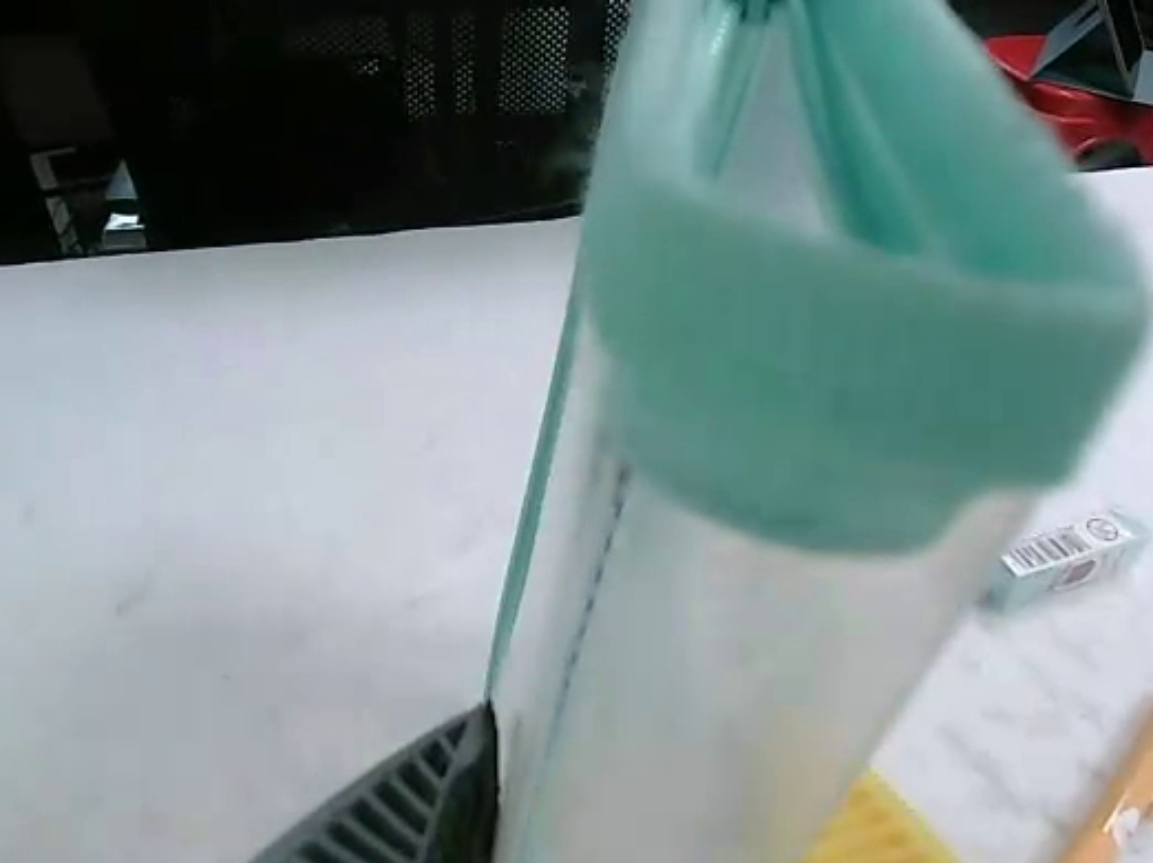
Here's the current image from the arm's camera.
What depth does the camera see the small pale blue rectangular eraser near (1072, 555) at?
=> About 32.5 cm.
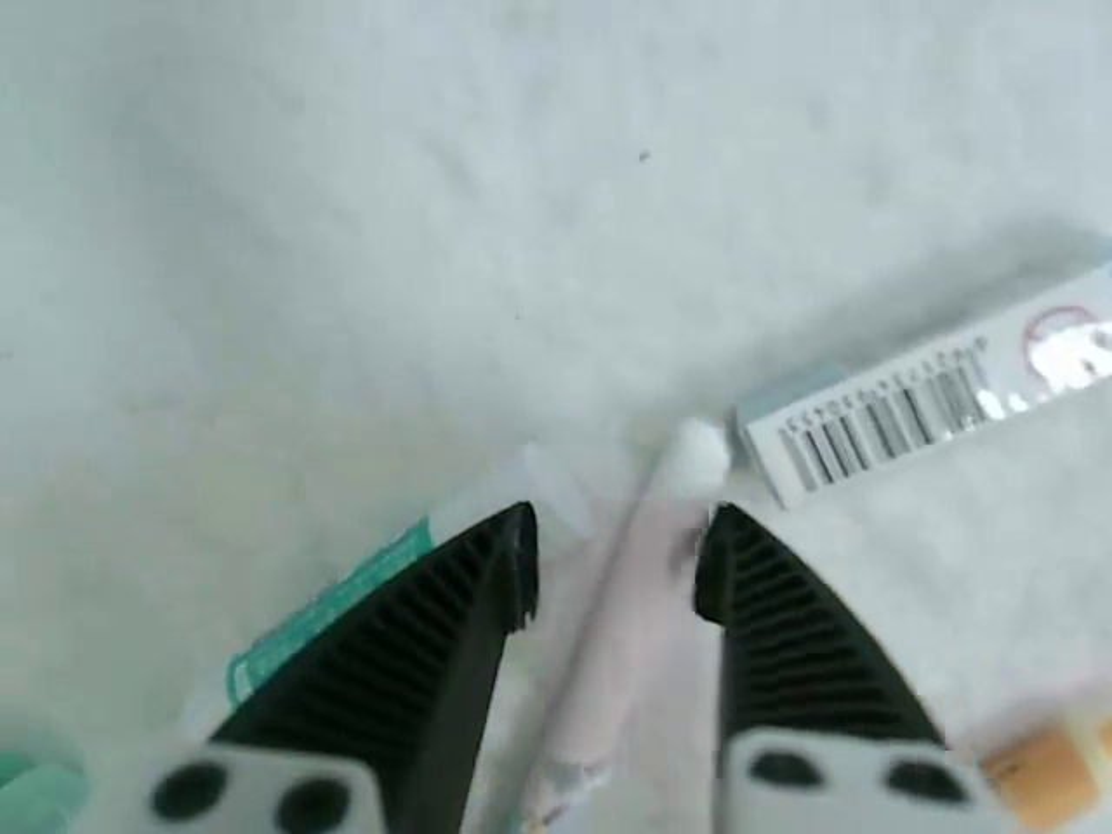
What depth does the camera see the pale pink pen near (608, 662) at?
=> About 15.0 cm.
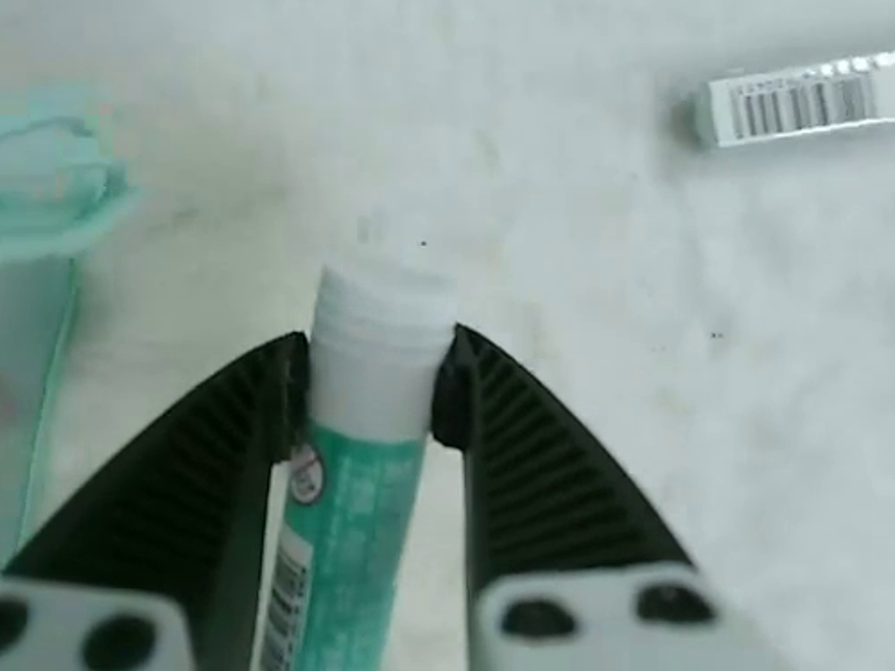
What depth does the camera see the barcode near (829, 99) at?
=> About 19.3 cm.
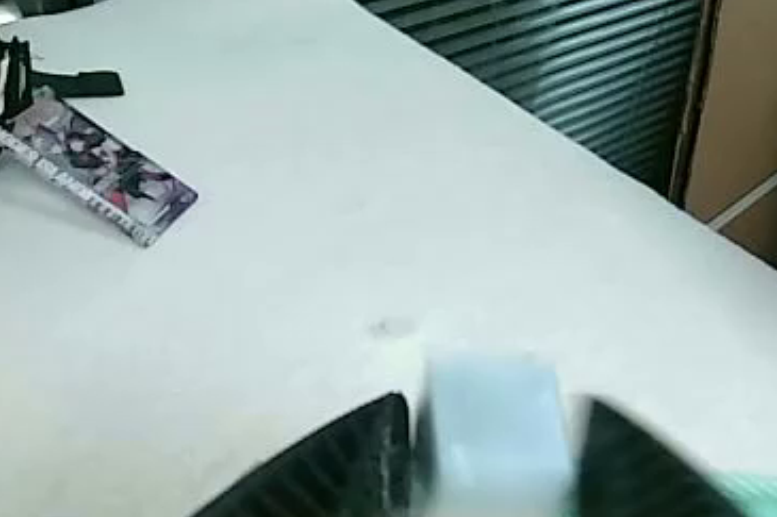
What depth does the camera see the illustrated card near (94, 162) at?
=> About 49.2 cm.
